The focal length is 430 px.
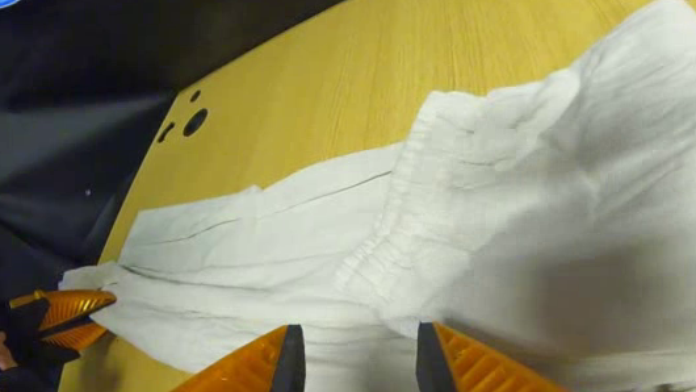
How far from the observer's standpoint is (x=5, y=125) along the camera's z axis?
0.539 metres

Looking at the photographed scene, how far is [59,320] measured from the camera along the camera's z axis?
12.11 inches

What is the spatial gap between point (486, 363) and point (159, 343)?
312mm

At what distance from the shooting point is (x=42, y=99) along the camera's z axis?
0.530m

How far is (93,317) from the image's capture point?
345 millimetres

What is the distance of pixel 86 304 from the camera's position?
0.349m

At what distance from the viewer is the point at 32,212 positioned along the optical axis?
0.717 metres

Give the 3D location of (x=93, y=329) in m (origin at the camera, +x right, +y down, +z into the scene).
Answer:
(-0.240, 0.152, 0.332)

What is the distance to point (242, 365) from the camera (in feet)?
0.400

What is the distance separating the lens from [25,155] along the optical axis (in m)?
0.620

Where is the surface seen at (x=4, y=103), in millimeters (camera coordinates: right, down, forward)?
(-561, -149, 500)
